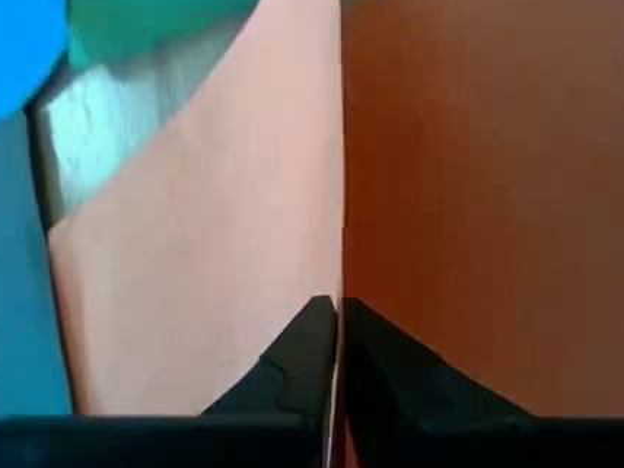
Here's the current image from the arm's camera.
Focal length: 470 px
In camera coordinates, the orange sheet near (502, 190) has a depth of 152 mm.
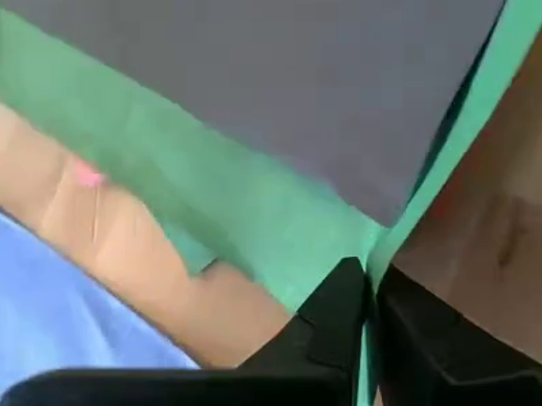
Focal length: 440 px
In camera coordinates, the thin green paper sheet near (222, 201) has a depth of 166 mm.
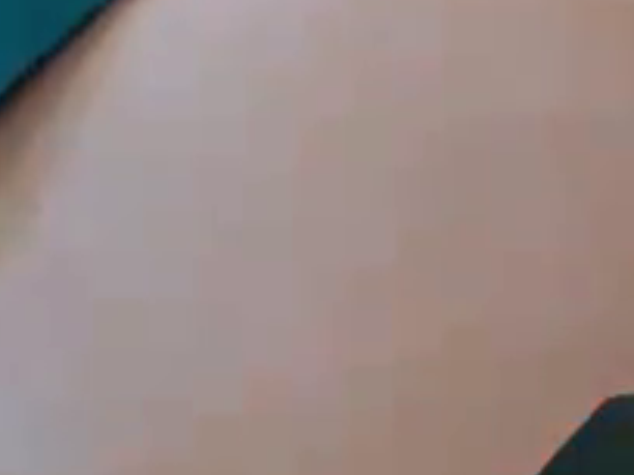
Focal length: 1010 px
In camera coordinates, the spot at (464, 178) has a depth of 169 mm.
